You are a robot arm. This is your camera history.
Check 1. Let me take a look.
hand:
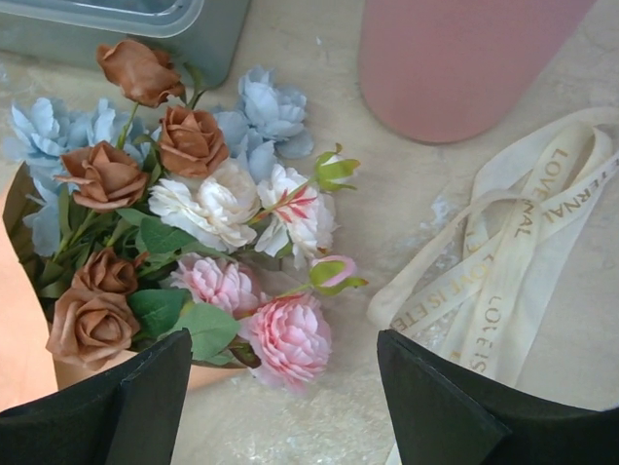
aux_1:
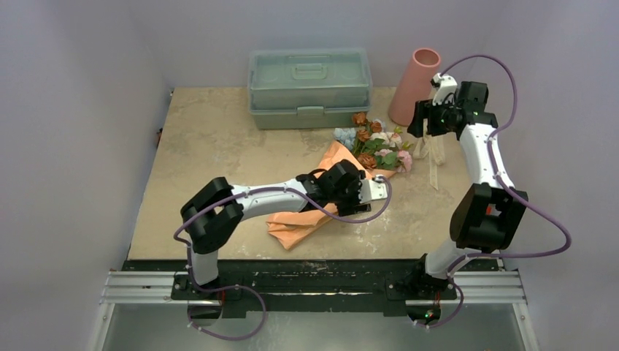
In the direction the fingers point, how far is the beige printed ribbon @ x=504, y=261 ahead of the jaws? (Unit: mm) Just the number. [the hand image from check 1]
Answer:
132
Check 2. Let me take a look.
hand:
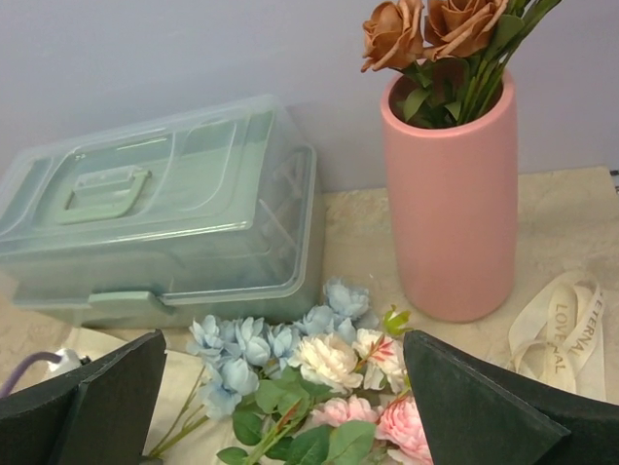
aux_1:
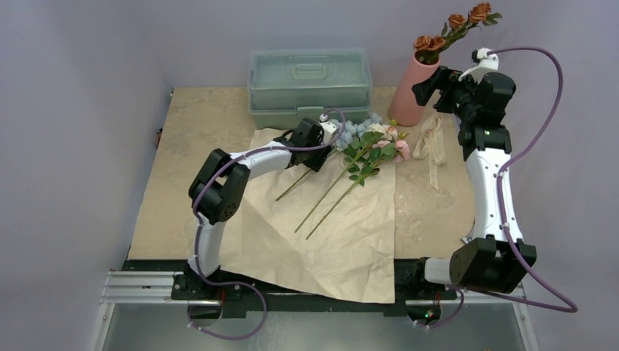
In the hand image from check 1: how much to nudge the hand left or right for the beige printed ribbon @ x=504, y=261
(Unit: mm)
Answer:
162 to the right
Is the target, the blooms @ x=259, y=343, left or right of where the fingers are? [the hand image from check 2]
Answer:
left
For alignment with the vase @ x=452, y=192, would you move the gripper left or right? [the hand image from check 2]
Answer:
right
